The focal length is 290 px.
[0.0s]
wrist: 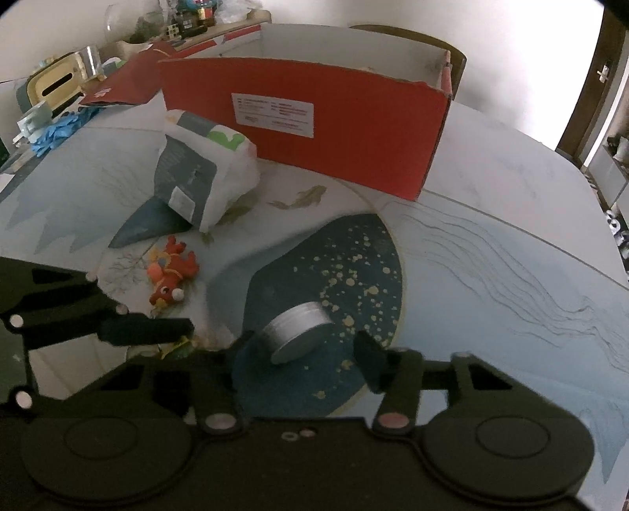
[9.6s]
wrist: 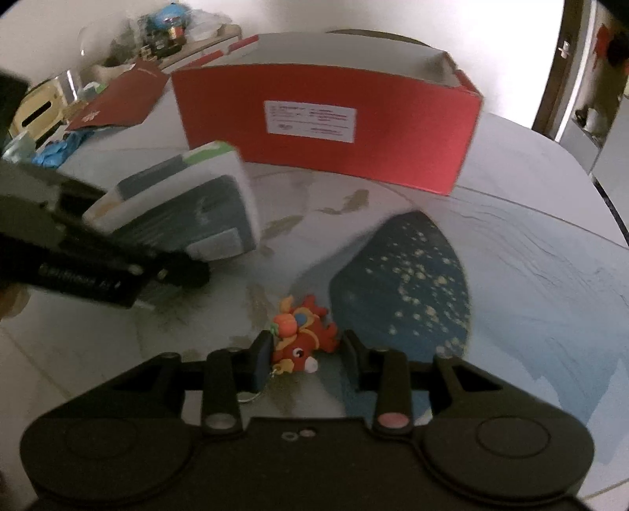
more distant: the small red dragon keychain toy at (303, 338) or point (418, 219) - Point (418, 219)
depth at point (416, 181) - 25.2 cm
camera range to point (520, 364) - 15.5 cm
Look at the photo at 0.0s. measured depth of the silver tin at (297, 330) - 13.2 cm
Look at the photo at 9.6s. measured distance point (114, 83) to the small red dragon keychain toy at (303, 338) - 64.5 cm
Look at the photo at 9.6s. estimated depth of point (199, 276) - 17.3 cm
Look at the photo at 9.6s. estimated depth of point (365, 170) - 26.0 cm
